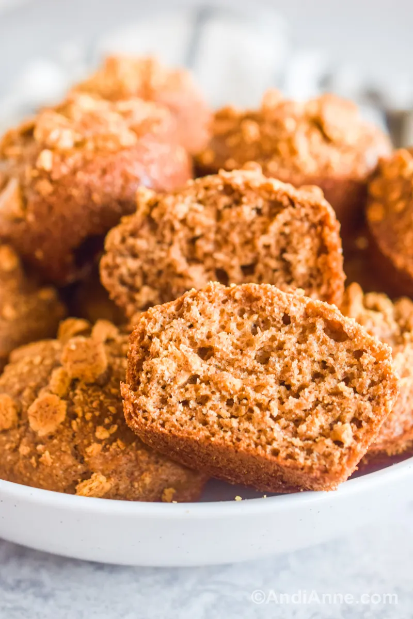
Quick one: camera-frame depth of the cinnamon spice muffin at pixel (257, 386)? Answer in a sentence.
The cinnamon spice muffin at pixel (257, 386) sits about 0.260 metres away.
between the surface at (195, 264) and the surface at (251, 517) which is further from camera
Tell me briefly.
It's the surface at (195, 264).
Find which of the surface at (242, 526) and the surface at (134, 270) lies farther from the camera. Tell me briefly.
The surface at (134, 270) is further.
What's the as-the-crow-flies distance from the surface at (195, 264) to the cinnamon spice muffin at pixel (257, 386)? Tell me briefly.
Roughly 0.052 metres in a straight line.
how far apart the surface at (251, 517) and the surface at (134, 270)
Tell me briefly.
My estimate is 0.085 metres.
